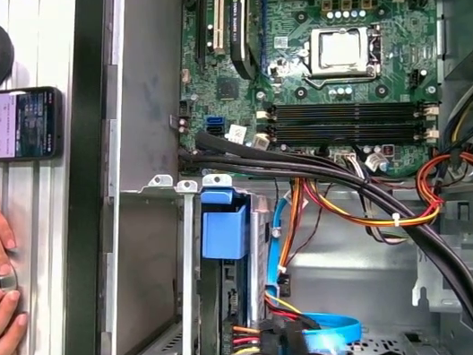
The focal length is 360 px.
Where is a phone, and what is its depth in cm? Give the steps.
Position in the image: (17, 123)
Edge pixels: (17, 89), (17, 160)
Size in the image = 160 − 89 = 71 px
True size ≈ 8.0 cm
Distance = focal length × true size / size in the image = 360 × 8.0 / 71 = 40.6 cm
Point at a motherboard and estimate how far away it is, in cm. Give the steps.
Position in the image: (311, 64)
Edge pixels: (181, 76), (436, 76)
Size in the image = 436 − 181 = 255 px
True size ≈ 24.3 cm
Distance = focal length × true size / size in the image = 360 × 24.3 / 255 = 34.3 cm
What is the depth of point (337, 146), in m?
0.329
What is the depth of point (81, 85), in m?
0.200
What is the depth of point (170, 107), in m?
0.340
